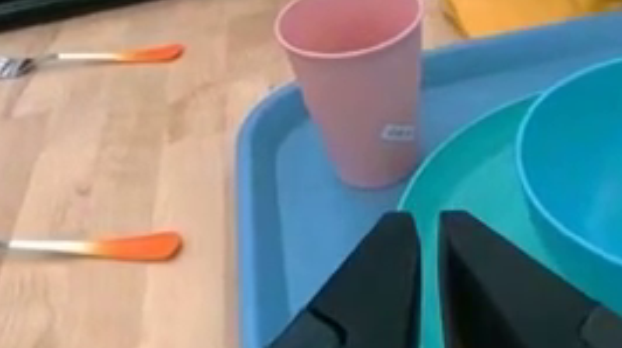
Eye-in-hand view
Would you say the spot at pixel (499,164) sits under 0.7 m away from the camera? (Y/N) Y
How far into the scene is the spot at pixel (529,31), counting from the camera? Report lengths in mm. about 518 mm
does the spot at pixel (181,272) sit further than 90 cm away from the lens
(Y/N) N
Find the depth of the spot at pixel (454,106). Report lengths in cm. about 50.6 cm
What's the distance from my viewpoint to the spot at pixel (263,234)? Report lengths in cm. about 43.3 cm
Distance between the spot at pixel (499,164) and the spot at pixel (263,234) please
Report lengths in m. about 0.140 m
